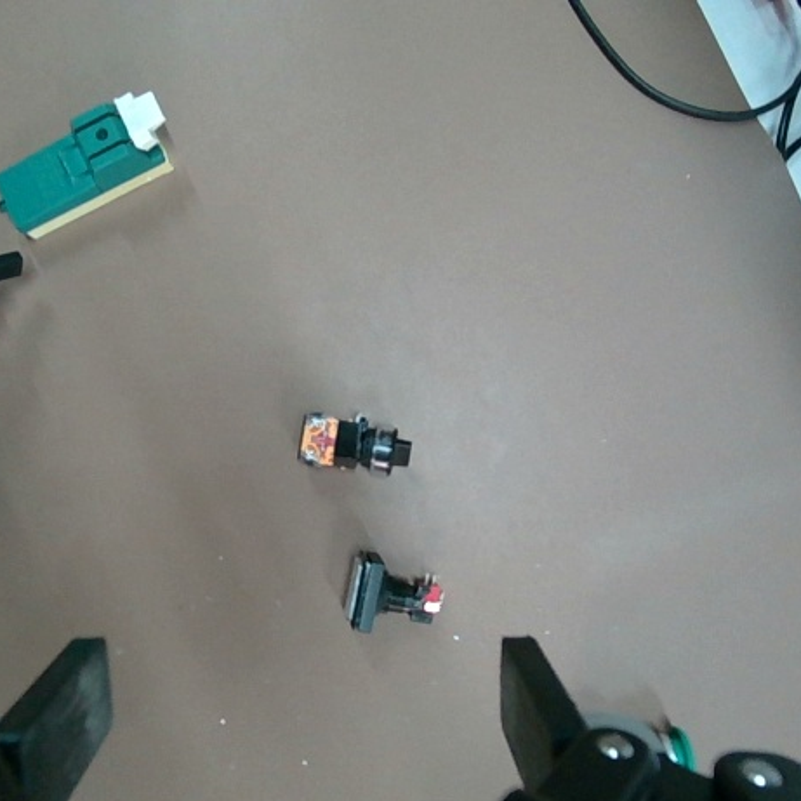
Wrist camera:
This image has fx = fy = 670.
To aim the TCP right at the load switch at (82,169), is that up or down in the image? Up, in its own frame.
L/R offset to the load switch at (82,169) from the tips in metres? Round it. 0.17m to the left, roughly.
Give me the depth of the load switch at (82,169). Answer in metres. Round it. 0.47m or so.
